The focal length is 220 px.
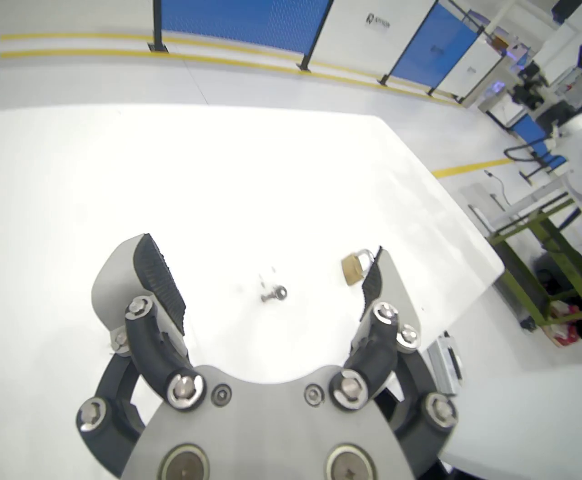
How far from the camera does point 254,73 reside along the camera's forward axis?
1.806 meters

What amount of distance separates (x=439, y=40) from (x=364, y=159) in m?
3.862

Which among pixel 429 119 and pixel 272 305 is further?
pixel 429 119

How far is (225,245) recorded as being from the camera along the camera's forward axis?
12.13 inches

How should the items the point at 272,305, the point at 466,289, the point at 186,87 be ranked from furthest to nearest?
the point at 186,87 → the point at 466,289 → the point at 272,305

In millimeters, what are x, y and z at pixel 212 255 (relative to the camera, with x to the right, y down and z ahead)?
(-85, 17, 294)

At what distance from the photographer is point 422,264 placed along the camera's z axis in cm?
43.5

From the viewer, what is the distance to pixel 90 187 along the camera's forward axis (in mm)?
283

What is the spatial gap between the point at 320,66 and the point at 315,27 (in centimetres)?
43.9

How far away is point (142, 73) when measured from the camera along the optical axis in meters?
1.359

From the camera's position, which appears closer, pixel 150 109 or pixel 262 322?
pixel 262 322

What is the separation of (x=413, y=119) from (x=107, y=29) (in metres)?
3.138

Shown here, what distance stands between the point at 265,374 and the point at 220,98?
5.782ft

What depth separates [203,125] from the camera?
0.415 m

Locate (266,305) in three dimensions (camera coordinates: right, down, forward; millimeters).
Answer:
(-12, 82, 284)

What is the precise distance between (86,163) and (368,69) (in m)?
3.574

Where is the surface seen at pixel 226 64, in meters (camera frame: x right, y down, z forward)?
(-0.405, -1.471, 1.726)

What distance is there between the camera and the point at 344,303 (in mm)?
326

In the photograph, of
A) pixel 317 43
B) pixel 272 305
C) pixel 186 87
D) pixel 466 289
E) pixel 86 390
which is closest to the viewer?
pixel 86 390

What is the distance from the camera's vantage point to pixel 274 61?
2.038 m

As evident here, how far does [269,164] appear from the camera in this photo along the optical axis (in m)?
0.423

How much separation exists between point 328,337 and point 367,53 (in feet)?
11.324

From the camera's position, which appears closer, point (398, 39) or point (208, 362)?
point (208, 362)
